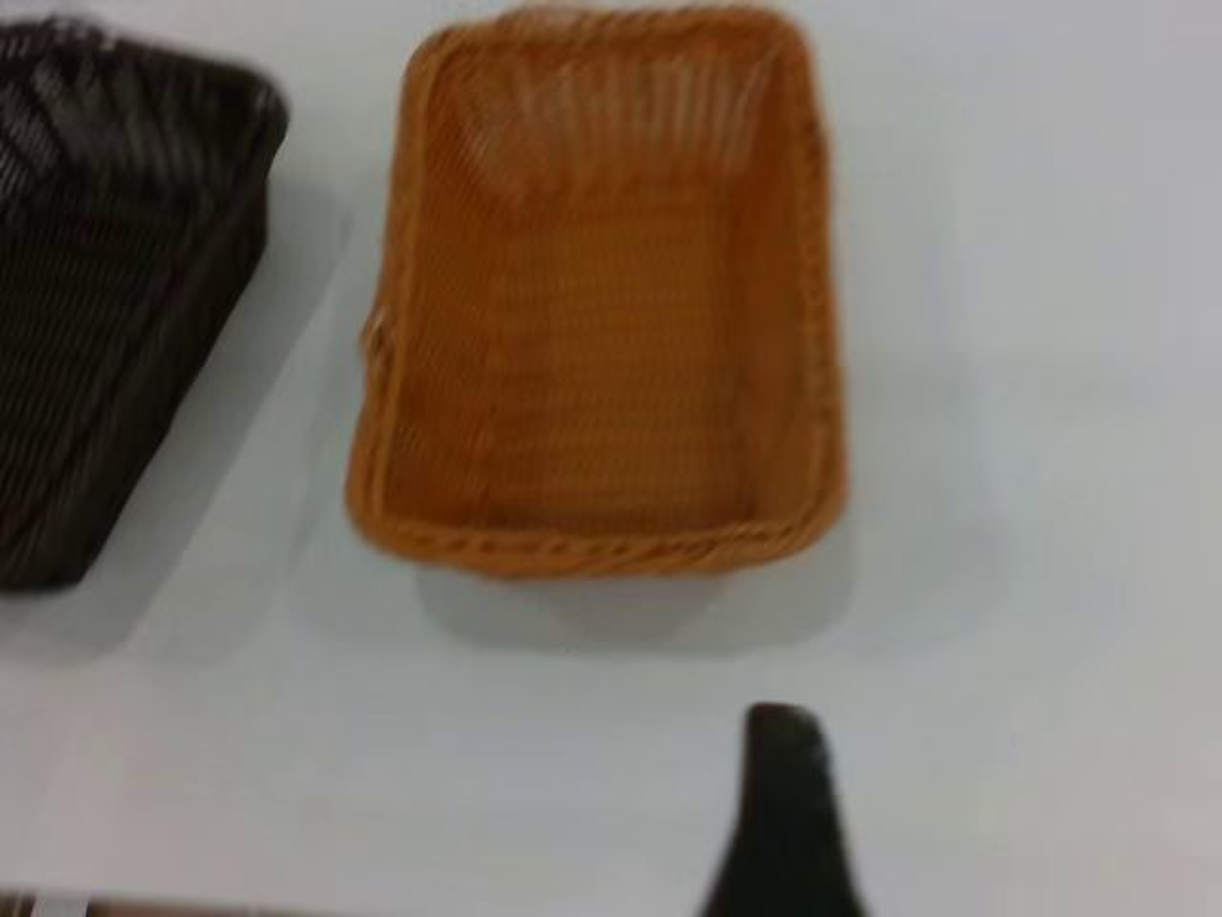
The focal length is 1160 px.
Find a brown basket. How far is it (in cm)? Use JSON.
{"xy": [604, 381], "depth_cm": 55.0}
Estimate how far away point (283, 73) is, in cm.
67.4
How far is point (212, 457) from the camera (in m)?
0.564
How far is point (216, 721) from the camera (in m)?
0.503
